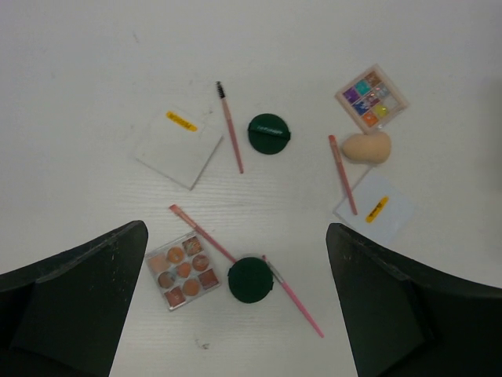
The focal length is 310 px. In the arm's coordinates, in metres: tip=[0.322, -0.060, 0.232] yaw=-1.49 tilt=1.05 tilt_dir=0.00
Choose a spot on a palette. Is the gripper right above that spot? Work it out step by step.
Palette: at (372, 100)
Spot straight below the gripper: (220, 237)
Offset right in the image ≈ 0.193 m
Offset up in the image ≈ 0.177 m
Image right, in the arm's axes = (cos(yaw), sin(yaw)) = (cos(-1.49), sin(-1.49)) = (0.081, -0.997)
Image up, in the arm's axes = (-sin(yaw), cos(yaw)) = (0.997, 0.081)
Move = offset right · image right + offset up · image up = 0.193 · (0.081, -0.997) + 0.177 · (0.997, 0.081) = (0.192, -0.178) m
Target = tip + move = (0.322, -0.060) + (0.192, -0.178) = (0.514, -0.238) m
Length of the move = √(0.192² + (-0.178)²) = 0.262 m
Lined up (within 0.02 m)? 0.262 ≥ 0.02, so no
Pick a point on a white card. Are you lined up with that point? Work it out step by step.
White card: at (384, 210)
Spot straight below the gripper: (220, 237)
Offset right in the image ≈ 0.202 m
Offset up in the image ≈ 0.034 m
Image right, in the arm's axes = (cos(yaw), sin(yaw)) = (cos(-1.49), sin(-1.49)) = (0.081, -0.997)
Image up, in the arm's axes = (-sin(yaw), cos(yaw)) = (0.997, 0.081)
Move = offset right · image right + offset up · image up = 0.202 · (0.081, -0.997) + 0.034 · (0.997, 0.081) = (0.050, -0.199) m
Target = tip + move = (0.322, -0.060) + (0.050, -0.199) = (0.372, -0.259) m
Length of the move = √(0.050² + (-0.199)²) = 0.205 m
Lined up (within 0.02 m)? 0.205 ≥ 0.02, so no
